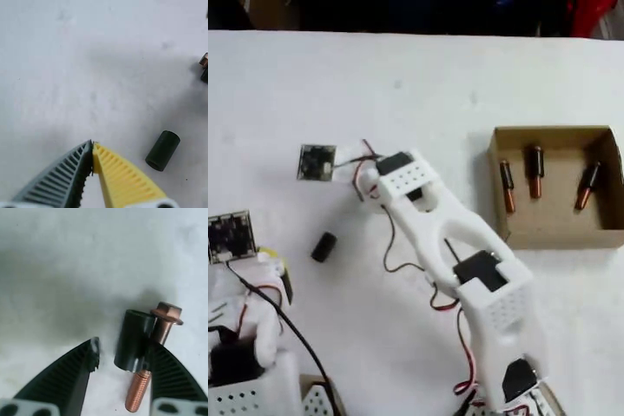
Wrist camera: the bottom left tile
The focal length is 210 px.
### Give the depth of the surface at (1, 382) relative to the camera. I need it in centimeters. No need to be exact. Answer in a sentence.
The surface at (1, 382) has a depth from the camera of 14 centimeters.

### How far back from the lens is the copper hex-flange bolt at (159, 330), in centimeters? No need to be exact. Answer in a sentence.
Seen from the camera, the copper hex-flange bolt at (159, 330) lies at a depth of 14 centimeters.

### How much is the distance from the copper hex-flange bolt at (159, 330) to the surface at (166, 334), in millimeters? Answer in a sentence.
Between the copper hex-flange bolt at (159, 330) and the surface at (166, 334), the distance is 6 millimeters.

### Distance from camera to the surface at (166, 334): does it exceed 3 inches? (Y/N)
Y

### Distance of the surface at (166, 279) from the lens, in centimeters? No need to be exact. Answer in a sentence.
The camera is separated from the surface at (166, 279) by 15 centimeters.

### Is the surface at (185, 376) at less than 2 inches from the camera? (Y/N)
N

